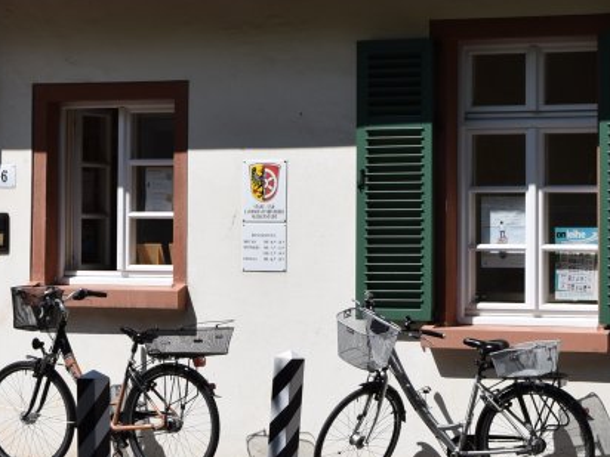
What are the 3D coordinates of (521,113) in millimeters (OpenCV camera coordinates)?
(1210, -645, 11684)

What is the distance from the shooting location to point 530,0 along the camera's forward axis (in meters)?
11.5

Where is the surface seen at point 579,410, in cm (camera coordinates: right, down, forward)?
(144, 96, 1101)

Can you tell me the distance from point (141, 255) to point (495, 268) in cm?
235

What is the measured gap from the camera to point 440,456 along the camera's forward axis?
38.5 feet

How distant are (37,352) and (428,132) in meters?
2.96

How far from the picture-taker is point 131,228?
12902 mm

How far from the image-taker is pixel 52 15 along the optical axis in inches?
504

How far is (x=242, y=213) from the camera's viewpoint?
40.4 ft

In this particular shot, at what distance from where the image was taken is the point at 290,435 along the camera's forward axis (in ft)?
34.1

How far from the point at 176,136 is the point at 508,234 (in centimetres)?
212

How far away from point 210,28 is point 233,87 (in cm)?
38

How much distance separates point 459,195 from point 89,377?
3.28 metres

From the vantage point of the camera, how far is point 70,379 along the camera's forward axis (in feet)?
42.1

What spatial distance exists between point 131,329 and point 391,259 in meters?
1.69

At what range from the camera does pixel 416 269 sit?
11.7 metres

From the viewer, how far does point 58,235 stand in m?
12.9

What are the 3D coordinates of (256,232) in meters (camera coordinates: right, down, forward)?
(-0.28, 0.03, 12.26)
